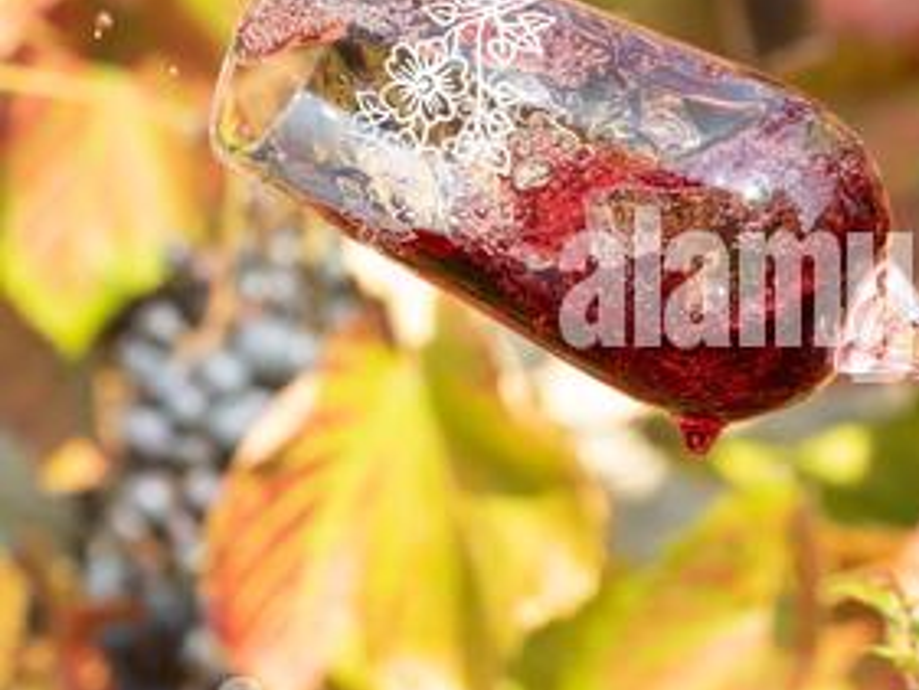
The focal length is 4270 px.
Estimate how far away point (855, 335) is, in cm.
75.4
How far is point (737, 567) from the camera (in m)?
0.961
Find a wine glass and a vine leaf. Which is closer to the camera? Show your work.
Wine glass: pixel (704, 188), depth ≈ 72.0 cm
Vine leaf: pixel (397, 534), depth ≈ 93.6 cm
Depths: 72.0 < 93.6
Answer: wine glass
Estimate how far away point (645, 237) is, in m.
0.720
